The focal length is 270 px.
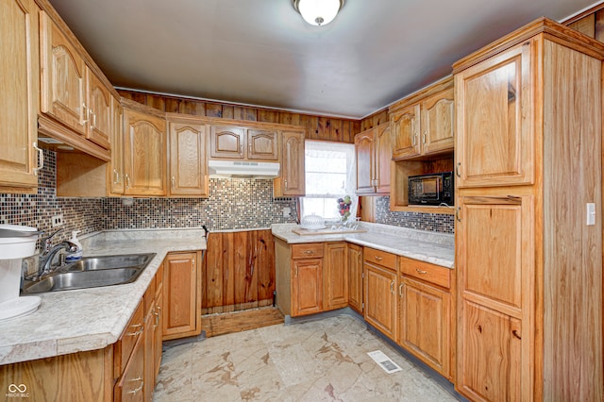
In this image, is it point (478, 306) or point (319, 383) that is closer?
point (478, 306)

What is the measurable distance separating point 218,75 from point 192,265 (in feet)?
6.02

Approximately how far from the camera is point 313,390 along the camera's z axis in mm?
1962

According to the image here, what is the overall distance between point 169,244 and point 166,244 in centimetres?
2

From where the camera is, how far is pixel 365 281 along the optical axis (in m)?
2.79

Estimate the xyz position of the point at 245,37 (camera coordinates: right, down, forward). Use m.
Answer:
(-0.42, -1.22, 2.04)

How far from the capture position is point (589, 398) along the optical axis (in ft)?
5.14

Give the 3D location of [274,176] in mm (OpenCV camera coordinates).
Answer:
(-342, -295, 3361)

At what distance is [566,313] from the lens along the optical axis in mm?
1472

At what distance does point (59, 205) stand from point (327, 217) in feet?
9.40

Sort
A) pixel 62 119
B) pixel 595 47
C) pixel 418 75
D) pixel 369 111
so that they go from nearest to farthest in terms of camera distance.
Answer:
pixel 62 119, pixel 595 47, pixel 418 75, pixel 369 111

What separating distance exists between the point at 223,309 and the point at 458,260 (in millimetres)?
2668

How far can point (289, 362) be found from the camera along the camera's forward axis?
2283 mm

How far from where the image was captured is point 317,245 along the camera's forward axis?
295cm

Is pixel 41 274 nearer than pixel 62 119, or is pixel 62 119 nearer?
pixel 62 119

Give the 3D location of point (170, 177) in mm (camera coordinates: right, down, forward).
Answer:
(-1364, -239, 2838)

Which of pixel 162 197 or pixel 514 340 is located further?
pixel 162 197

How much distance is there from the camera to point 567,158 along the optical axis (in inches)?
57.5

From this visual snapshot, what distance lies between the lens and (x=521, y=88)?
1.46m

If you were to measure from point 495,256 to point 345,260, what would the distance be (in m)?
1.65

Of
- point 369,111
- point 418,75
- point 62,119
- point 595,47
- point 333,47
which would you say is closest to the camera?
point 62,119

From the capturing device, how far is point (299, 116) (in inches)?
147

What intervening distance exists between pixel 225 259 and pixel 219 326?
2.43 feet
